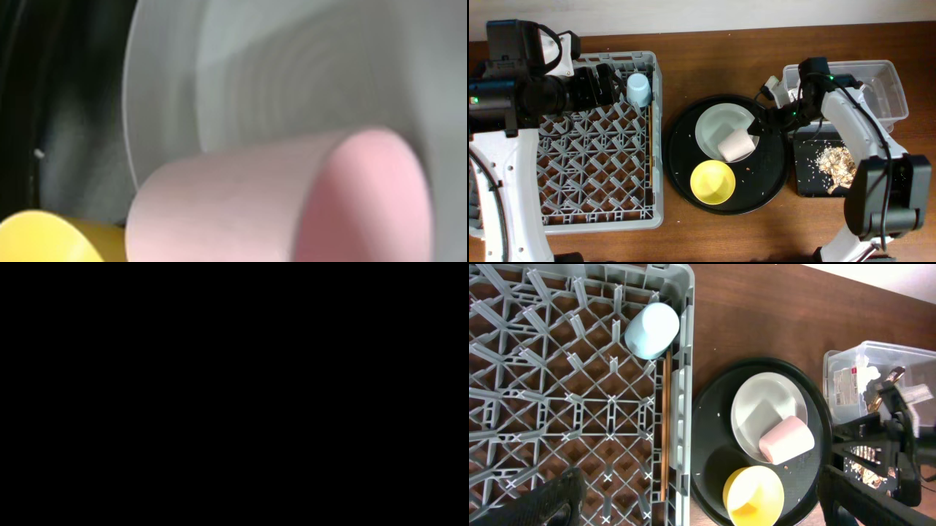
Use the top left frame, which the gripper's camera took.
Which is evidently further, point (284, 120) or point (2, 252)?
point (2, 252)

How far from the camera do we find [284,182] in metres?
0.14

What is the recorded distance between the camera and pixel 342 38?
21.2cm

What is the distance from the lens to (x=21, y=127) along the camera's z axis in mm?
322

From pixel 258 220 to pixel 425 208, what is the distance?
0.07m

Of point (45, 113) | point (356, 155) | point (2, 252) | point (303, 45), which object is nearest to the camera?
point (356, 155)

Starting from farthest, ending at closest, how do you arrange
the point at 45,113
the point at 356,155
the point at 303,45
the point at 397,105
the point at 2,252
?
the point at 45,113
the point at 2,252
the point at 303,45
the point at 397,105
the point at 356,155

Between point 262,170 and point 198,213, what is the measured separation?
0.93 inches

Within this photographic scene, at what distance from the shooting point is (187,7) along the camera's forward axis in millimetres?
246

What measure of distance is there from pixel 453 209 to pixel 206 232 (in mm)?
87

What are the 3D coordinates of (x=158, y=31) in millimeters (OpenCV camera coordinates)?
(-32, -42, 246)

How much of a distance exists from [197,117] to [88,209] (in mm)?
93

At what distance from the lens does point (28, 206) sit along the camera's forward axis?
324 millimetres

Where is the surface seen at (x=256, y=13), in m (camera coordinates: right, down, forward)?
(0.009, -0.047, 0.234)

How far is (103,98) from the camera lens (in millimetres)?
293

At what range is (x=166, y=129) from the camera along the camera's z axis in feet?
0.82

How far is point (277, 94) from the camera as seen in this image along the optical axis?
22.7 centimetres

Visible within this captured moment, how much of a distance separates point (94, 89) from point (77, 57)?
0.02 metres

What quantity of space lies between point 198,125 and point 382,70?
85mm

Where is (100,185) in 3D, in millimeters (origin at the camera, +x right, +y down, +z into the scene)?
(-70, 29, 293)

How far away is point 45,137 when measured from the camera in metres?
0.32

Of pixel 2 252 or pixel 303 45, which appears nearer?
pixel 303 45

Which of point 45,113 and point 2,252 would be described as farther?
point 45,113
